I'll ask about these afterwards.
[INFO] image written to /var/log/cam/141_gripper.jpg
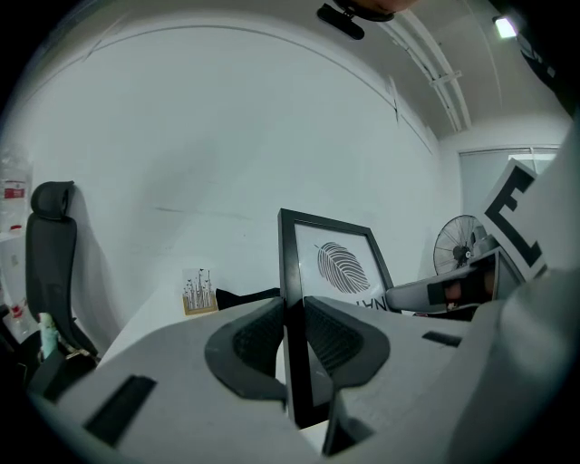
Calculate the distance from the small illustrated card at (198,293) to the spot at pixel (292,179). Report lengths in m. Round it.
Roughly 0.53 m.
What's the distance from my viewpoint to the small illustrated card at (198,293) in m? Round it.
0.37 m from the camera.
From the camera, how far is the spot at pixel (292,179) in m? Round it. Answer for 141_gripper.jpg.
0.53 m from the camera.
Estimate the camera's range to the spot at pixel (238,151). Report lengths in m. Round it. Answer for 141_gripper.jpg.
It's roughly 0.44 m from the lens.
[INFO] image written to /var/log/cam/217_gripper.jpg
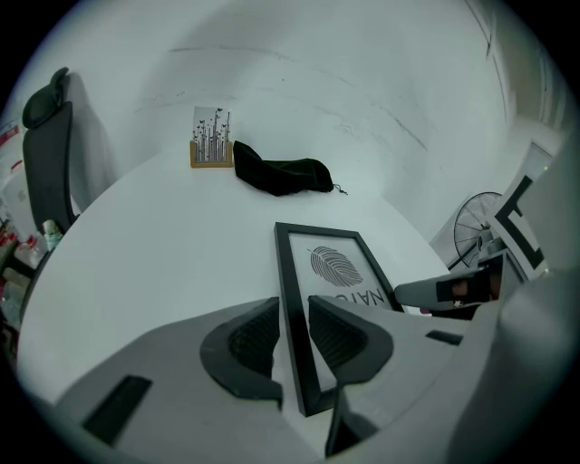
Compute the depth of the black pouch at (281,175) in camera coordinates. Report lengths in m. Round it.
Depth: 0.27 m.
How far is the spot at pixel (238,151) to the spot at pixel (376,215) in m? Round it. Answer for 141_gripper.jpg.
0.78 m or so.
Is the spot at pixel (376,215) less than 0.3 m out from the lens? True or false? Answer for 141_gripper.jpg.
False.
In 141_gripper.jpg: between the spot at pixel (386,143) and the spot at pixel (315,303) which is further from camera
The farther one is the spot at pixel (386,143).
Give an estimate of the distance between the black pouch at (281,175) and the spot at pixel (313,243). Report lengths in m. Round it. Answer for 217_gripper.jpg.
Somewhere around 0.17 m.
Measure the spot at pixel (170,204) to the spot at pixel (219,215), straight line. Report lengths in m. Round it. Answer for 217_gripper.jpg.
0.09 m or so.
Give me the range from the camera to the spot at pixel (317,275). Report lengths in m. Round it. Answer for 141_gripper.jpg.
Close to 0.13 m.
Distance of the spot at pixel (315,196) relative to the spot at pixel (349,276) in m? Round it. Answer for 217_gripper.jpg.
The distance is about 0.23 m.
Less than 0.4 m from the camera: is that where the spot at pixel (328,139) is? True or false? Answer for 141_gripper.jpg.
False.
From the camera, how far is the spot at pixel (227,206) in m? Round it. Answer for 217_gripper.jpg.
It's roughly 0.21 m from the lens.
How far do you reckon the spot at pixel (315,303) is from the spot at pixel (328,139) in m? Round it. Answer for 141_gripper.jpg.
roughly 0.69 m
